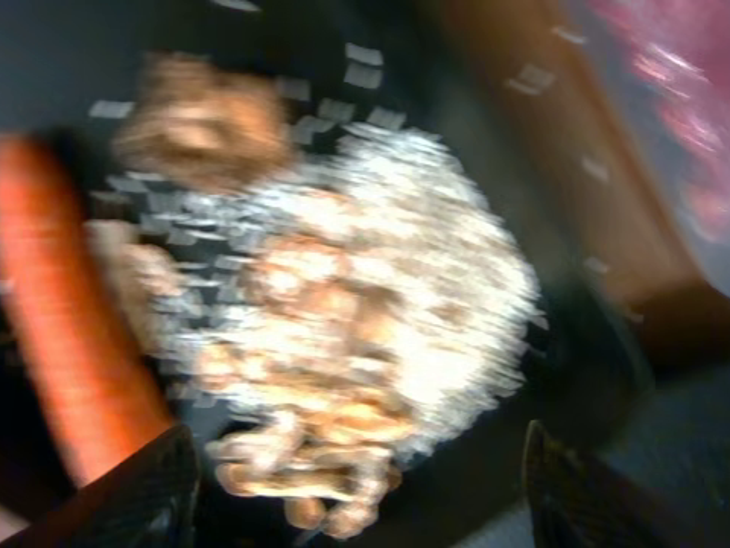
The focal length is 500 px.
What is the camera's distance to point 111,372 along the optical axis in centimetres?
17.2

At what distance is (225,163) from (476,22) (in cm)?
9.4

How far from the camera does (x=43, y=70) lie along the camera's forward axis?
14.7 cm

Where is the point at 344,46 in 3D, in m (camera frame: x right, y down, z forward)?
(-0.007, -0.073, 0.157)

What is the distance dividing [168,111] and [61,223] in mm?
54

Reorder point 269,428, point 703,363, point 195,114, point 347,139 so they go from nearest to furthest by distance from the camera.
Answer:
1. point 195,114
2. point 347,139
3. point 269,428
4. point 703,363

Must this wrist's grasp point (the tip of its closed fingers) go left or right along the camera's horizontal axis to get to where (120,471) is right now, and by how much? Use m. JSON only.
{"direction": "left", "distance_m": 0.035}

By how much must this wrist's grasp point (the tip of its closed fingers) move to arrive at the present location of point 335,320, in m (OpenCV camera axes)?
(-0.009, -0.017, 0.081)

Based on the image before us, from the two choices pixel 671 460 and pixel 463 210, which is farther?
pixel 671 460

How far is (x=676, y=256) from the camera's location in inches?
8.10

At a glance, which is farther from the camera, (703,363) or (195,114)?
(703,363)

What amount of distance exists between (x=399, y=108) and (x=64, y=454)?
0.568ft

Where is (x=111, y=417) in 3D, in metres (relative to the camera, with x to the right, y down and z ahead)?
(-0.088, 0.050, 0.171)

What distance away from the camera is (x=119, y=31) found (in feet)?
0.480

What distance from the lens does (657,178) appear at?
0.190 metres

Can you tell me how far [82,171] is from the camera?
0.159 metres

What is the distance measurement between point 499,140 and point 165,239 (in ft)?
0.400

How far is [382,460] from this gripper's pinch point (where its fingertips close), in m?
0.115

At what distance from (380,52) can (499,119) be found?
4.8 cm

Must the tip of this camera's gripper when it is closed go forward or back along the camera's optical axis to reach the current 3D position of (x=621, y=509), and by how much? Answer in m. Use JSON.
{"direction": "back", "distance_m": 0.033}

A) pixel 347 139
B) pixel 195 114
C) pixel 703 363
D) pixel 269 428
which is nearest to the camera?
pixel 195 114

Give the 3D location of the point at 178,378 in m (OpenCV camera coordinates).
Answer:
(-0.070, 0.039, 0.186)

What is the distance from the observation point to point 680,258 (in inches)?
8.13

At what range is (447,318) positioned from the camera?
0.188m

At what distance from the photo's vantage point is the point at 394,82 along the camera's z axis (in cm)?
16.3

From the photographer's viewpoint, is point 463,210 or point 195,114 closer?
point 195,114

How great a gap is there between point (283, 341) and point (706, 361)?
0.194m
